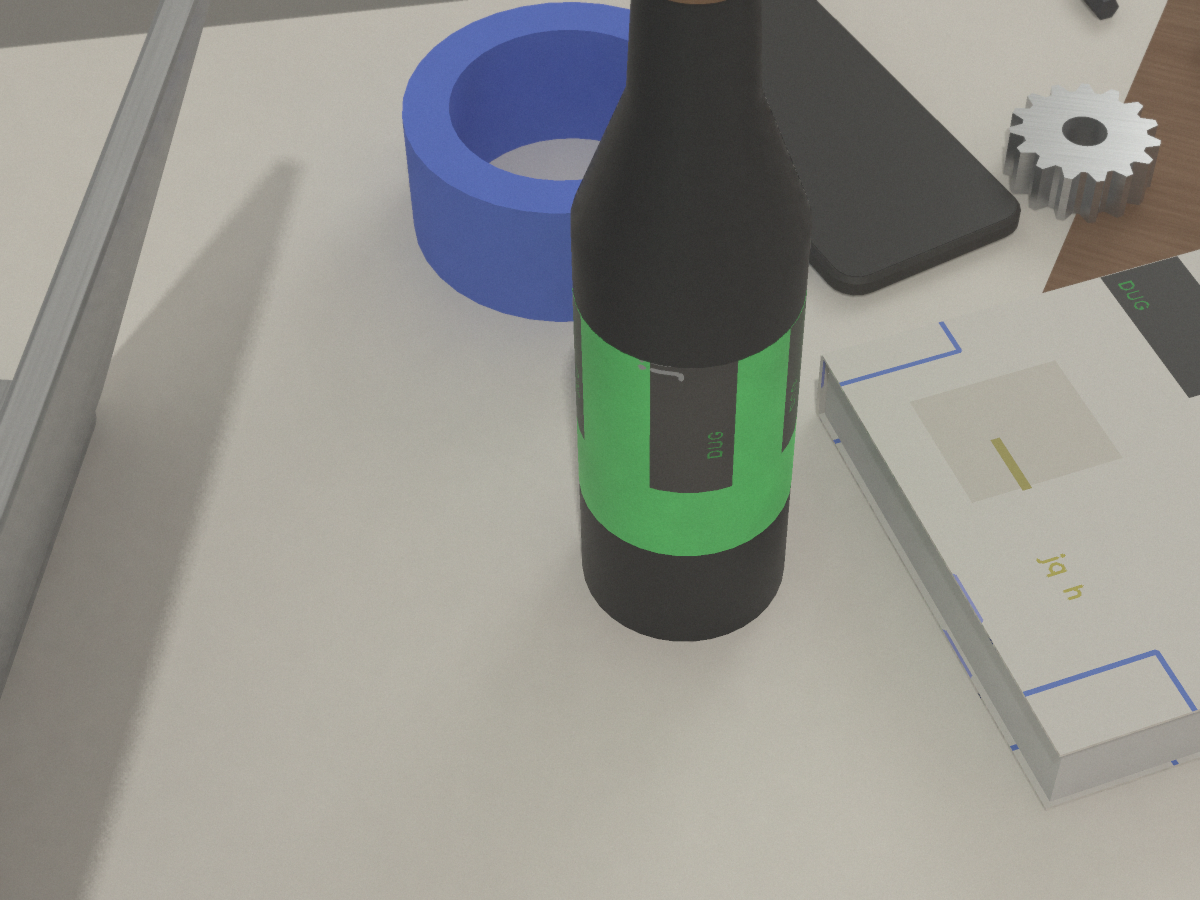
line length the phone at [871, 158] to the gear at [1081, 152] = 7.1 cm
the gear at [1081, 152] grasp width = 5.0 cm
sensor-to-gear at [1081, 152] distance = 72.0 cm
